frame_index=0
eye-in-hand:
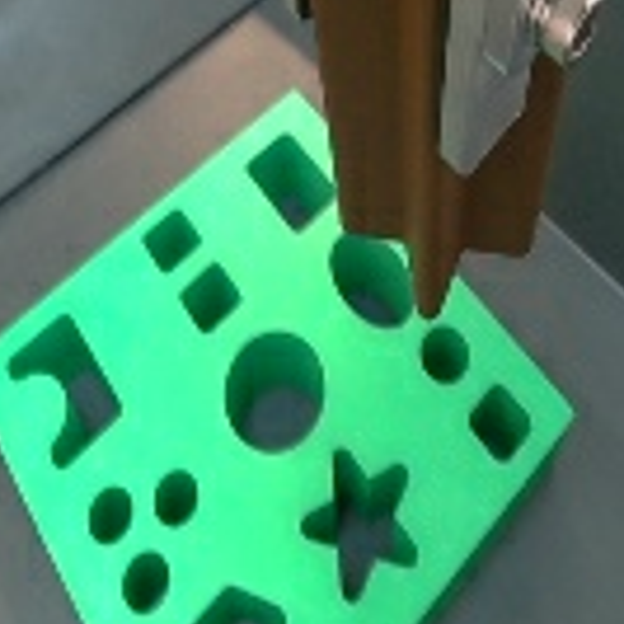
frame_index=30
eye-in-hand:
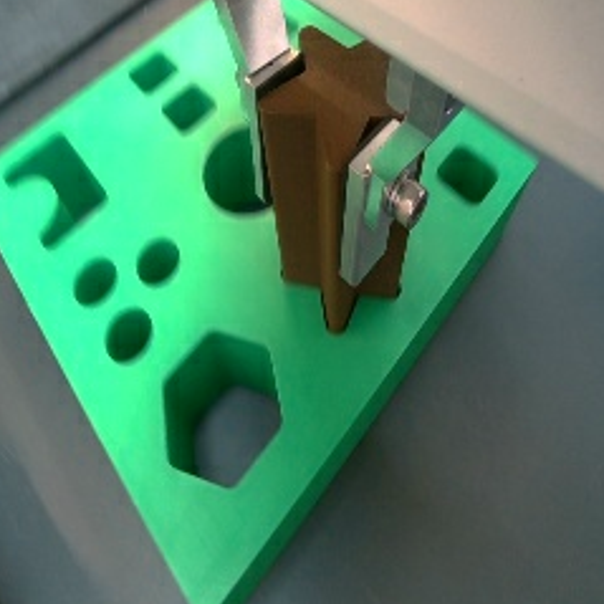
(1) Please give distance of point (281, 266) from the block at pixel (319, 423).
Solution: Approx. 2.1 inches.
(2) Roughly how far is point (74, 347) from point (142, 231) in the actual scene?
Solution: Approx. 2.1 inches.
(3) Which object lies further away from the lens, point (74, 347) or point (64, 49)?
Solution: Point (64, 49).
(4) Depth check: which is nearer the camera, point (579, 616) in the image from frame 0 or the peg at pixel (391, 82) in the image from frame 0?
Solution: The peg at pixel (391, 82) in the image from frame 0.
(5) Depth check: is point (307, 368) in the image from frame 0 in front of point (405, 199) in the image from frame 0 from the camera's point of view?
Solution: No.
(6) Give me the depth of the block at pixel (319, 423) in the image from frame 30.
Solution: Approx. 6.4 inches.
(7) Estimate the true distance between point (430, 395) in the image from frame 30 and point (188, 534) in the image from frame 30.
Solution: Approx. 5.3 inches.
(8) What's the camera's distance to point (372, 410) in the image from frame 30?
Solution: Approx. 7.4 inches.
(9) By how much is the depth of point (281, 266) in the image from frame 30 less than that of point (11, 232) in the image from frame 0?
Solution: 12.4 inches.
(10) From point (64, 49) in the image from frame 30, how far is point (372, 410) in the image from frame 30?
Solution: Approx. 13.5 inches.
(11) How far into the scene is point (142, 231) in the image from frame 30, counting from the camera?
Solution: Approx. 8.0 inches.
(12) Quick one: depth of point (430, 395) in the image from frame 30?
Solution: Approx. 8.5 inches.
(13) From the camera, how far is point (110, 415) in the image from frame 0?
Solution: Approx. 17.1 inches.
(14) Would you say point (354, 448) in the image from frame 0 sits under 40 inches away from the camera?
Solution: Yes.
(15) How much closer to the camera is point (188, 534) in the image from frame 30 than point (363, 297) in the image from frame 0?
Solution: 12.5 inches.
